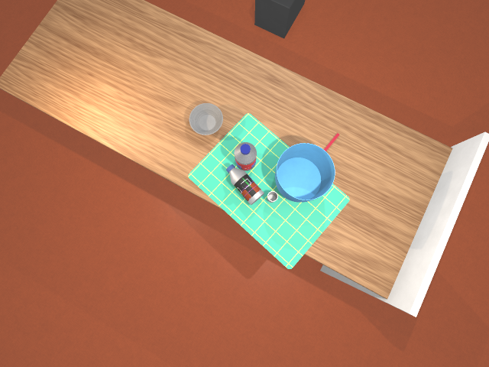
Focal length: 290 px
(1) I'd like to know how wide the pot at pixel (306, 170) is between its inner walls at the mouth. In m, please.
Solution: 0.170
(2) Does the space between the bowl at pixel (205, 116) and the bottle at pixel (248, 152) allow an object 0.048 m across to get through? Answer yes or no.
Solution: yes
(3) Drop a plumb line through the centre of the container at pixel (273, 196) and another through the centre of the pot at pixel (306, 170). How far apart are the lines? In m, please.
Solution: 0.111
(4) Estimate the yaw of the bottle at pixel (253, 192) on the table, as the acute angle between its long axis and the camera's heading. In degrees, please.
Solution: 37
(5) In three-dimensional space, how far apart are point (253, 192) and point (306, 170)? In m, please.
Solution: 0.207
